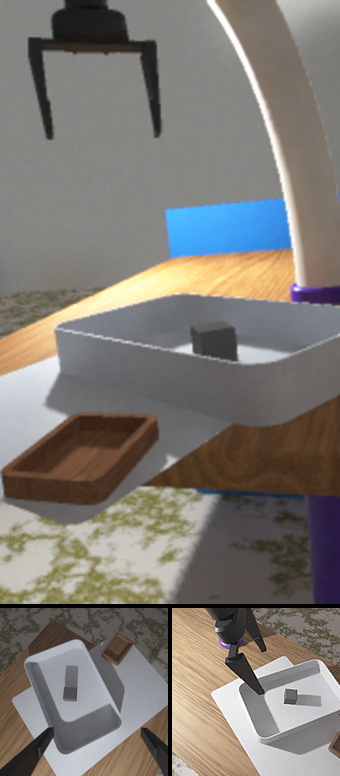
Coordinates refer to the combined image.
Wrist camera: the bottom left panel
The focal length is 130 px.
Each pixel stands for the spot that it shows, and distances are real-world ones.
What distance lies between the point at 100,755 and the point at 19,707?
10.70 inches

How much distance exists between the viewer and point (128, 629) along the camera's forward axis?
3.925 ft

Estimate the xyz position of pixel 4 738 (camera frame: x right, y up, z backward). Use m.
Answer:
(-0.219, -0.129, -0.380)

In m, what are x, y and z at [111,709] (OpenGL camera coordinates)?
(0.083, -0.053, -0.385)

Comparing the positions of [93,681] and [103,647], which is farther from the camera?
[103,647]

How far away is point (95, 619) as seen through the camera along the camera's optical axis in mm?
1232

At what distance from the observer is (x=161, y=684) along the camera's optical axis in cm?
40.2

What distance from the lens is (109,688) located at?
1.325 feet

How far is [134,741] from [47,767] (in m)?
0.250

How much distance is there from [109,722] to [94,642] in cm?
95.8

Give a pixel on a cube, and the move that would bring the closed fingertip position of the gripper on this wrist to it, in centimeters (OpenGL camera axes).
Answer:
(70, 694), offset (-5.3, 4.1, -20.9)

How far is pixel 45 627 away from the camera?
0.462m

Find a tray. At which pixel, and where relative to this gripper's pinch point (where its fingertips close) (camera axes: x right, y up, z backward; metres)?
(90, 697), offset (0.006, 0.032, -0.241)

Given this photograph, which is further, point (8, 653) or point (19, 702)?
point (8, 653)

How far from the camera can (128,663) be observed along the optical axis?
0.421 meters

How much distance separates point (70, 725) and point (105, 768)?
14.9 cm

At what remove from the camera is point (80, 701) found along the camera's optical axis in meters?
0.394

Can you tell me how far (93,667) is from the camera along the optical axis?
1.322 ft
